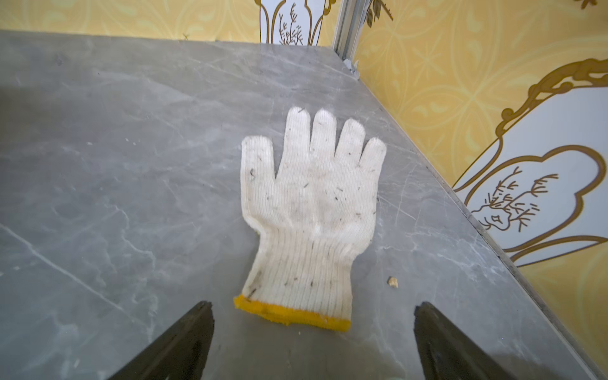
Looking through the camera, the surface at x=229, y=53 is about 0.355 metres away.
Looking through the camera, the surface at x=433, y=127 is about 0.324 metres away.
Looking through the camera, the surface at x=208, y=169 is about 0.208 metres away.
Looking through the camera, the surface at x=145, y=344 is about 0.125 metres away.
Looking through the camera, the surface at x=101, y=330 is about 0.125 metres away.
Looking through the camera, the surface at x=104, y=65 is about 0.271 metres away.
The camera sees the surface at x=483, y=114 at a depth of 0.265 metres.
